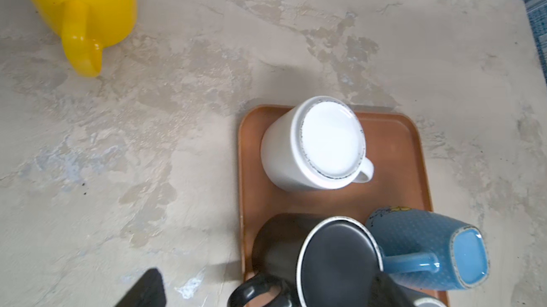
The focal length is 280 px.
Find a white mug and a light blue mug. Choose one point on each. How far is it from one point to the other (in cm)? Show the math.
White mug: at (312, 143), depth: about 24.9 cm
Light blue mug: at (431, 247), depth: about 26.6 cm
Offset in the image plane: about 15.0 cm
Depth offset = 26.6 - 24.9 = 1.7 cm
Distance = sqrt(offset in the image plane^2 + depth offset^2) = sqrt(15.0^2 + 1.7^2) = 15.1 cm
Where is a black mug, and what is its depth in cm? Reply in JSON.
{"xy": [317, 258], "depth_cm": 21.3}
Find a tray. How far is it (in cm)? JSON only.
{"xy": [398, 185], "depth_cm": 38.2}
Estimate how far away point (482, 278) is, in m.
0.260
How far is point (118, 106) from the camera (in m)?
0.273
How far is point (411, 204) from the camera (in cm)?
38.2
